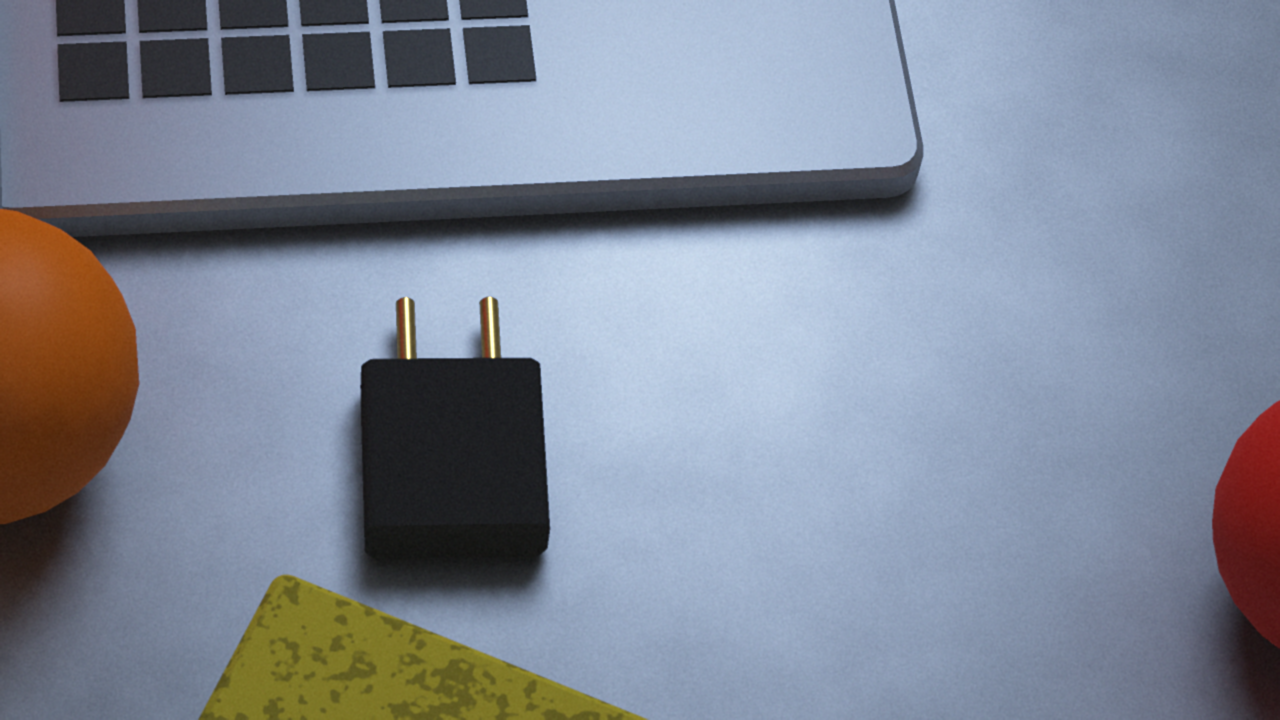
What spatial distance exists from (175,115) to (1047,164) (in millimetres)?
208

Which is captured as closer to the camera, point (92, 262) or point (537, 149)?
point (92, 262)

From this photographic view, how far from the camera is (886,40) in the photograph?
0.815 metres

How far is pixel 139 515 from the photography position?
2.433ft

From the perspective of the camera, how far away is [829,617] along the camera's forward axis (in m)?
0.744

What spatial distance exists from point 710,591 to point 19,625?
0.491 ft

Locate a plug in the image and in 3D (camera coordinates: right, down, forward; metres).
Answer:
(453, 450), at (-0.041, 0.020, 0.742)

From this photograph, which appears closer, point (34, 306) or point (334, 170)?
point (34, 306)

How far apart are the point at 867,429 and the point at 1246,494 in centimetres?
9.3

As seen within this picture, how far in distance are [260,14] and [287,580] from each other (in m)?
0.168

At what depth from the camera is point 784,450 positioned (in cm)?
76.5

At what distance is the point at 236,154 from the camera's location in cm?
78.0

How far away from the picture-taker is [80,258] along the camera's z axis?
0.713m

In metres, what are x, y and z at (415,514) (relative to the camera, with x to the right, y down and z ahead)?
(-0.049, 0.033, 0.732)

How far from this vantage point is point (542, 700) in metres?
0.683

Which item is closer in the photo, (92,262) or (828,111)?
(92,262)

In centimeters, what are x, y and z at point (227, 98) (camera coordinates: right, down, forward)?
(-9.6, -6.1, 78.8)

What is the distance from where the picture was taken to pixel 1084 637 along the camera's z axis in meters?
0.747
